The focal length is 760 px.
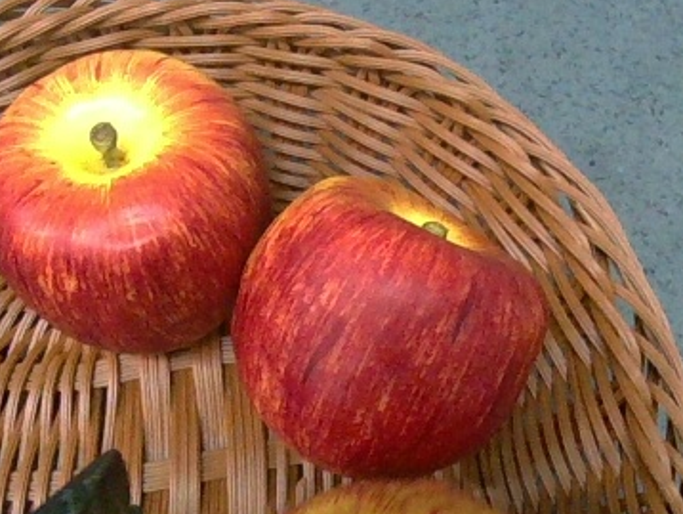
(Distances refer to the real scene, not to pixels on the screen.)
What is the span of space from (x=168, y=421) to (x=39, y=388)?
38 millimetres

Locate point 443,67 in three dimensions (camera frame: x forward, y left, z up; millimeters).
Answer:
(213, -28, 52)

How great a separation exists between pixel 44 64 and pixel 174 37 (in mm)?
37

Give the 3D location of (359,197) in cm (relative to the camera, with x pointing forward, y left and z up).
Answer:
(16.6, -0.4, 1.3)

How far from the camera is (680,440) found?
167 millimetres

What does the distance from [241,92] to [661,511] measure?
0.154 metres

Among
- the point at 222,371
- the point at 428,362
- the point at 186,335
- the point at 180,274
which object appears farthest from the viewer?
the point at 222,371

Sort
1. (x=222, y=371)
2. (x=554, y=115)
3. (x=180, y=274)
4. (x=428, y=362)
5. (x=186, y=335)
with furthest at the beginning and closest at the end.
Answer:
(x=554, y=115), (x=222, y=371), (x=186, y=335), (x=180, y=274), (x=428, y=362)

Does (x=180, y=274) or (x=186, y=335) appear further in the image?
(x=186, y=335)

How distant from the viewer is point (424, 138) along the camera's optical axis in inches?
8.47

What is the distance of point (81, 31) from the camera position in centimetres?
21.2

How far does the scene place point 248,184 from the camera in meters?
0.182

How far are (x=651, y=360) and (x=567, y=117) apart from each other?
0.142 m

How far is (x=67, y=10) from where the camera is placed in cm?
21.1

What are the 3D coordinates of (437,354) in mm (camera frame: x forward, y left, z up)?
(152, -19, -20)

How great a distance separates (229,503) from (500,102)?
0.132m

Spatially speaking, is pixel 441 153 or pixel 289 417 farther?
pixel 441 153

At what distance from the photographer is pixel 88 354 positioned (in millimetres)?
219

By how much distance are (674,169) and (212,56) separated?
178 mm

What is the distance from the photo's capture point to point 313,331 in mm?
154

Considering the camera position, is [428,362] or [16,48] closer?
[428,362]

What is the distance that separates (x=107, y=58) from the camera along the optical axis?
0.618 ft

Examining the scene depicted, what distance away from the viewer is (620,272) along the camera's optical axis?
18.8 centimetres
